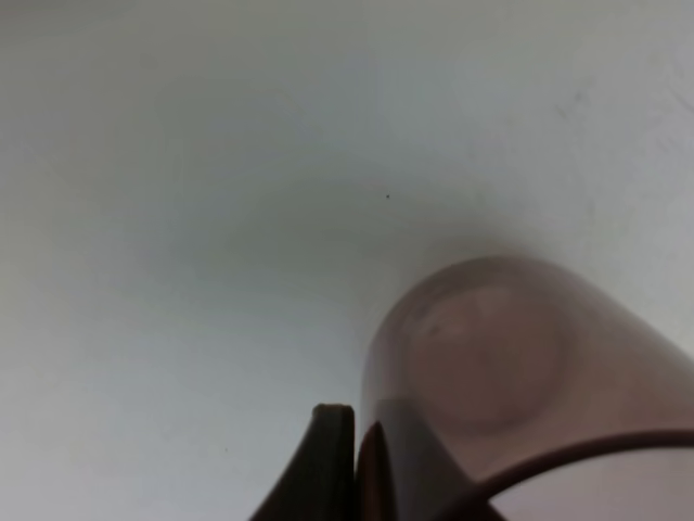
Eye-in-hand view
Question: Can you tell if point 421,415 is closer to the camera than point 241,32?
a: Yes
b: No
Answer: b

Question: How far off is point 416,300 from point 331,25?
a: 65 mm
b: 102 mm
c: 253 mm
d: 161 mm
Answer: a

Question: which of point 88,437 and point 434,20 does the camera see from farther away
a: point 434,20
b: point 88,437
Answer: b

